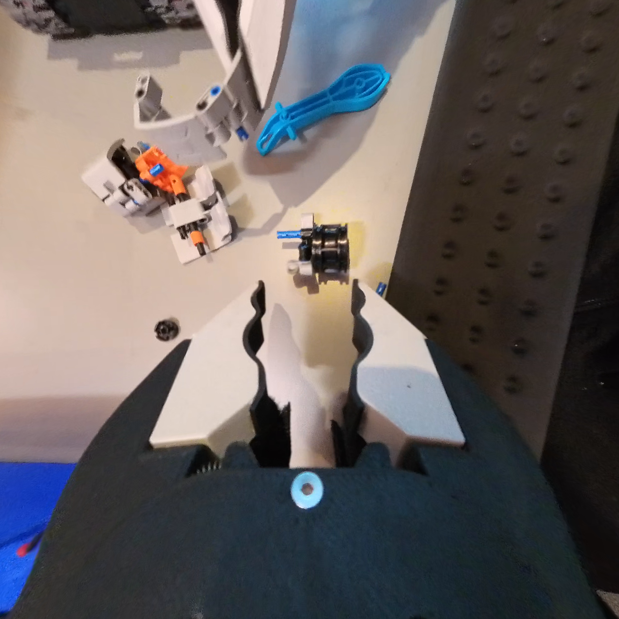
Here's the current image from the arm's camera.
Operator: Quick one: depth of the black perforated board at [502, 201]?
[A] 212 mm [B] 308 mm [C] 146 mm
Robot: C
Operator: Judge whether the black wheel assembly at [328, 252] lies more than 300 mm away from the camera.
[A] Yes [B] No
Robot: B
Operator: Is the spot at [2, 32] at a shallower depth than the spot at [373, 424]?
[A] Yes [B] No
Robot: B
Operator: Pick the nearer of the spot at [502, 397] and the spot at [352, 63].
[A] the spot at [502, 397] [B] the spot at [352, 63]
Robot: A
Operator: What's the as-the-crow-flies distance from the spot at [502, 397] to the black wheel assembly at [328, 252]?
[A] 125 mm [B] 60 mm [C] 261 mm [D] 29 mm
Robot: A
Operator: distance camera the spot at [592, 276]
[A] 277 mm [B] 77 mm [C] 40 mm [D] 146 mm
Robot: D
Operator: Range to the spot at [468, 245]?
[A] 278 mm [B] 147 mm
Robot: B
